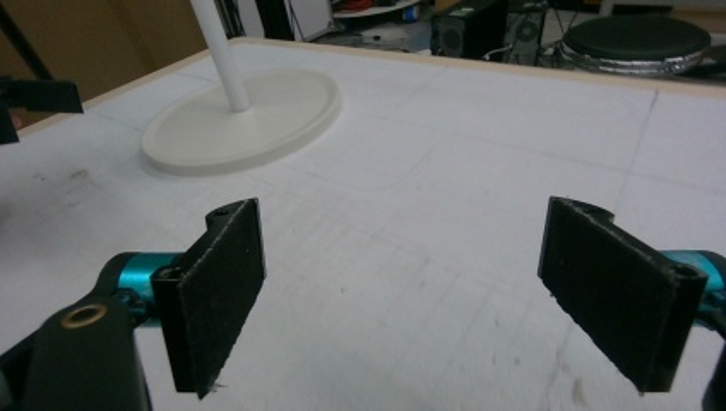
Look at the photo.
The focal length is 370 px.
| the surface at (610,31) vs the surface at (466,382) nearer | The surface at (466,382) |
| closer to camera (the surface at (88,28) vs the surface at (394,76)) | The surface at (394,76) |
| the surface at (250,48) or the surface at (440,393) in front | The surface at (440,393) |
